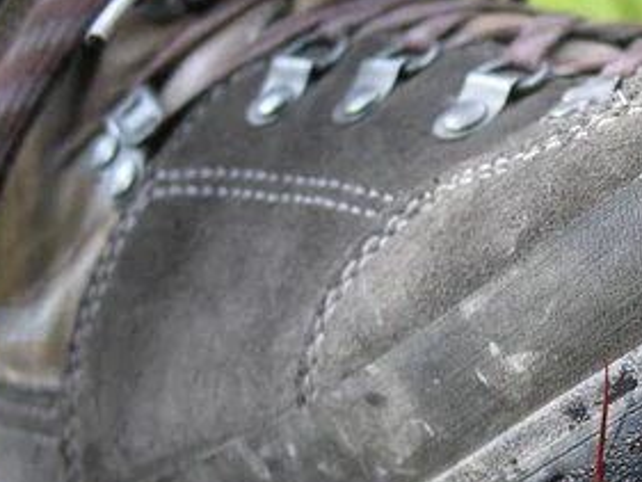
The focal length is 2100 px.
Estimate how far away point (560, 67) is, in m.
0.372
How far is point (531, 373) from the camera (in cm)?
33.6
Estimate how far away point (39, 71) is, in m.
0.400
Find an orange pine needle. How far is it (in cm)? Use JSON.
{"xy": [599, 460], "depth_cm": 32.4}
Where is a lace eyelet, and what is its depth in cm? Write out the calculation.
Pixel: (487, 97)
Edge pixels: (435, 133), (547, 62)
Apparent span = sqrt((547 - 435)^2 + (133 - 62)^2) = 133 px
Real span ≈ 2.3 cm
Distance = focal length * real span / apparent span = 2100 * 2.3 / 133 = 36.3 cm
